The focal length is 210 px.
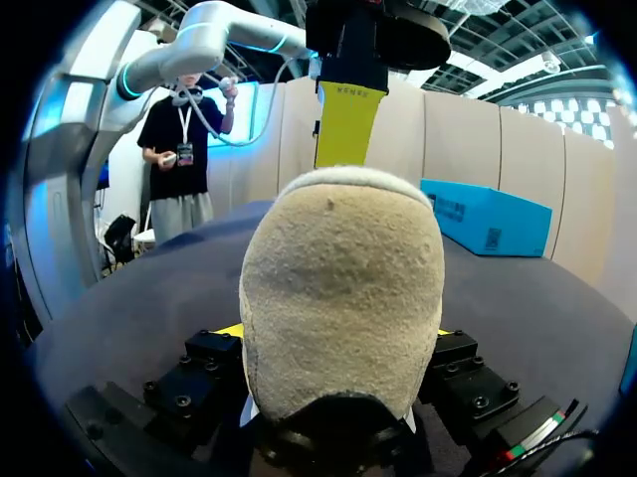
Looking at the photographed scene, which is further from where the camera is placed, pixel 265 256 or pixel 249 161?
pixel 249 161

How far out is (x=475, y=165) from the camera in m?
1.510

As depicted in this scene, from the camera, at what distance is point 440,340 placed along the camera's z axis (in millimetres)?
80

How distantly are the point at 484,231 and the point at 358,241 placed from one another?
42.0cm

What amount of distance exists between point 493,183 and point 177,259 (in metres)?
2.219

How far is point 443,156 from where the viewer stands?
162.0 centimetres

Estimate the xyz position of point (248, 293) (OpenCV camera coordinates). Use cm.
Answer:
(-2.8, 1.6, 6.3)

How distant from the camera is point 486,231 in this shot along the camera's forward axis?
0.344m

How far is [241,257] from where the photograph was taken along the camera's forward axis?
292 mm

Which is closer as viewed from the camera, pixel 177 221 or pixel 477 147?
pixel 177 221

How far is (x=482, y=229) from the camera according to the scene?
0.348 m

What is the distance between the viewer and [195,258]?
27.2 cm

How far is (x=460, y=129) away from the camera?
1465 mm

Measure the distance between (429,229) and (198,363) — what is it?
10.0 cm

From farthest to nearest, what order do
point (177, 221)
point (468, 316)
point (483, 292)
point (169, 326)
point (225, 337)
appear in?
point (177, 221) → point (483, 292) → point (468, 316) → point (169, 326) → point (225, 337)

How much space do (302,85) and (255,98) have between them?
0.455 meters

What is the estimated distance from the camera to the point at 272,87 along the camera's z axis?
1.580m

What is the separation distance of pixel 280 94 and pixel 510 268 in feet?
7.191

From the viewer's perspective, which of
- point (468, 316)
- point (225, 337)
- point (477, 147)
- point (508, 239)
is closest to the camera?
point (225, 337)

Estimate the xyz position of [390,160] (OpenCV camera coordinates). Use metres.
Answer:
(0.490, -0.708, 1.617)

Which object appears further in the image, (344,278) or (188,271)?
(188,271)

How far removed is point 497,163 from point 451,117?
0.611 metres

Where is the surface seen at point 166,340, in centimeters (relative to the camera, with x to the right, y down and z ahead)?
(-13.7, 8.0, 11.9)
